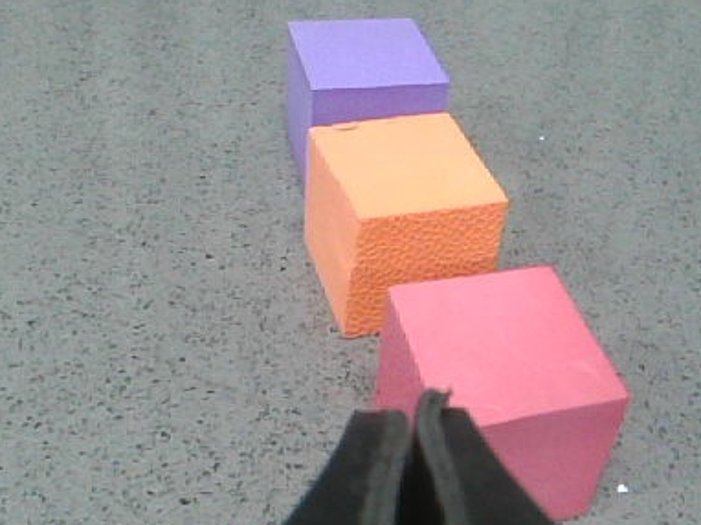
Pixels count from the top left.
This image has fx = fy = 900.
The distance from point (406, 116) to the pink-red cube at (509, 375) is 17 centimeters.
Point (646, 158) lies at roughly 46 centimeters from the camera.
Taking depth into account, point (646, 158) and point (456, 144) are 16 centimeters apart.
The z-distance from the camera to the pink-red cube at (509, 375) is 26 centimeters.
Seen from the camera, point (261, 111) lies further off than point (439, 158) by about 13 centimeters.
